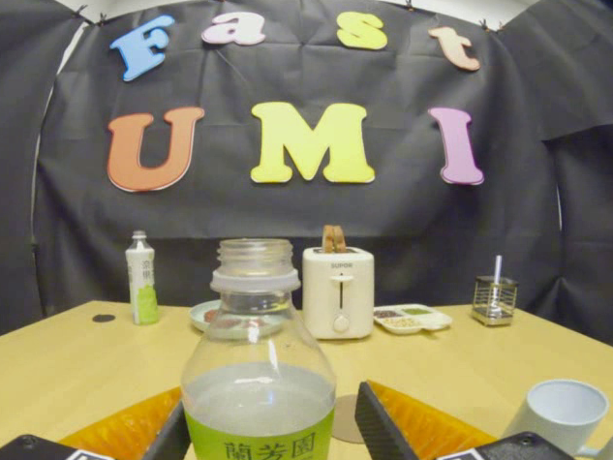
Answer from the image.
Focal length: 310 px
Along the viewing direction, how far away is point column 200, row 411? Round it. 0.09 meters
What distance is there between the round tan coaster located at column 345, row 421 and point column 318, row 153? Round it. 0.76 meters
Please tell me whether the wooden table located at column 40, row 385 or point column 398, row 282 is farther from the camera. point column 398, row 282
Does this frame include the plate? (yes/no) yes
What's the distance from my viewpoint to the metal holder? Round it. 0.55 meters
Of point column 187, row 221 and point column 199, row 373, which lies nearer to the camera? point column 199, row 373
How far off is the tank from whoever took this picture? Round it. I can't tell, because I don't see any tank.
